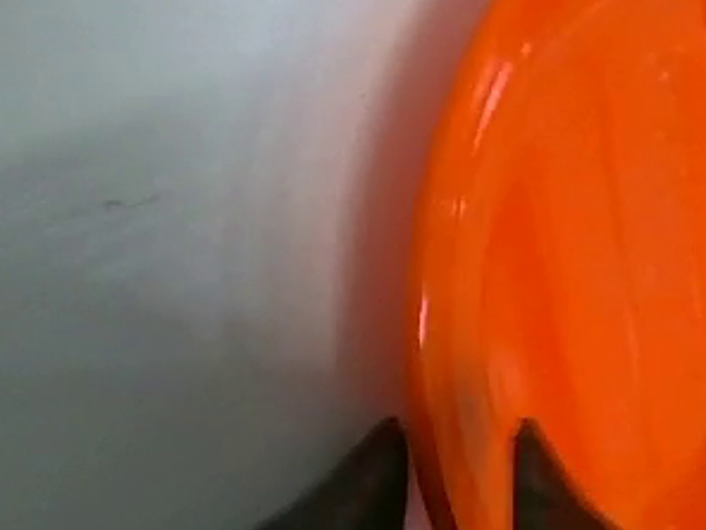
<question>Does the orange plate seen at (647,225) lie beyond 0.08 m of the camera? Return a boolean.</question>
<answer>true</answer>
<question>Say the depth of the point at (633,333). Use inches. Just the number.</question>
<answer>6.9</answer>
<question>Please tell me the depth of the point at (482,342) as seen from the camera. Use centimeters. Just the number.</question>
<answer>15.0</answer>
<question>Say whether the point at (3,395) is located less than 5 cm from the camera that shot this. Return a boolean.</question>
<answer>false</answer>
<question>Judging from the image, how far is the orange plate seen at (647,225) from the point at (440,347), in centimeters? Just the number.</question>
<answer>5.7</answer>
